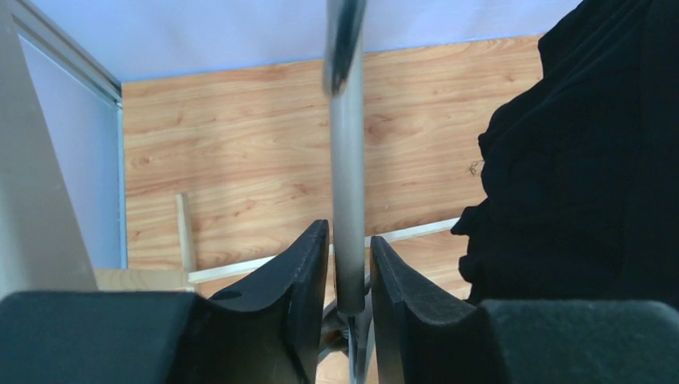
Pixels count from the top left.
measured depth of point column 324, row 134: 0.604 meters
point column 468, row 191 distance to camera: 0.593 meters
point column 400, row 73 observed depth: 0.636 meters
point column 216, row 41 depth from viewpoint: 0.548 meters
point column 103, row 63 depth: 0.553 meters
